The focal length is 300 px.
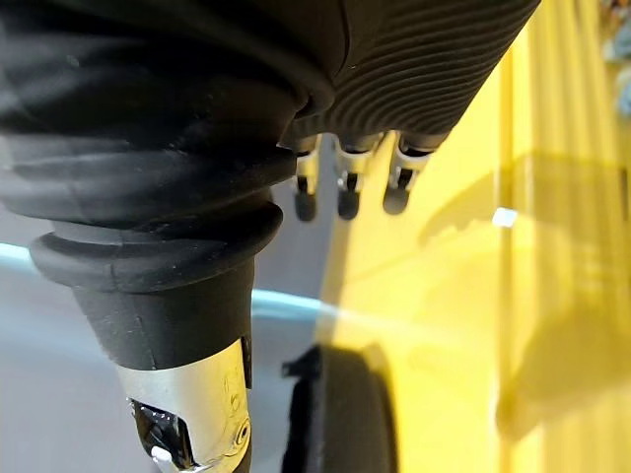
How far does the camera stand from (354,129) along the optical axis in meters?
0.089

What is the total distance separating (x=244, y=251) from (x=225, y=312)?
0.018 meters

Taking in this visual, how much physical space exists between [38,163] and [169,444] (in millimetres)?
76

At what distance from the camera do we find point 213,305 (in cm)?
7.1

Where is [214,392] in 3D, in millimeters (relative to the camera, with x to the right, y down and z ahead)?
(-25, 40, 82)

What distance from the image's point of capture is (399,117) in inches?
3.33

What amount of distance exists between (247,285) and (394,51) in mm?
64

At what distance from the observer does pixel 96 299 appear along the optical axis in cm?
6.2

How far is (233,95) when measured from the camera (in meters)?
0.048

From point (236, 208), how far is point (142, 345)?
3.9cm

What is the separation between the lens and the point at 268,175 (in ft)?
0.205

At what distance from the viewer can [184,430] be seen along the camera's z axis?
81 millimetres

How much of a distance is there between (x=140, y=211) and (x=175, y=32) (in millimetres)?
28

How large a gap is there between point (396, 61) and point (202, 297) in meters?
0.068

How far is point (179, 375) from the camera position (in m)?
0.076

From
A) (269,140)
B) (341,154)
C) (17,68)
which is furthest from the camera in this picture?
(341,154)

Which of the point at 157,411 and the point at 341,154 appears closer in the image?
the point at 157,411

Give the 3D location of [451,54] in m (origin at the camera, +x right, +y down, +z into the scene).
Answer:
(0.031, -0.043, 0.064)

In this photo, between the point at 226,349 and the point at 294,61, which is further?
the point at 226,349

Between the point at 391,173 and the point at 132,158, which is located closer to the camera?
the point at 132,158

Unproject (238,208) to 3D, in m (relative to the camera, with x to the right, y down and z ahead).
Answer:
(-0.015, -0.009, 0.064)

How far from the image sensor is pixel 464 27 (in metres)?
0.058

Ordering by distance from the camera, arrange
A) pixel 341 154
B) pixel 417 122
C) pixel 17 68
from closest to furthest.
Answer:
1. pixel 17 68
2. pixel 417 122
3. pixel 341 154
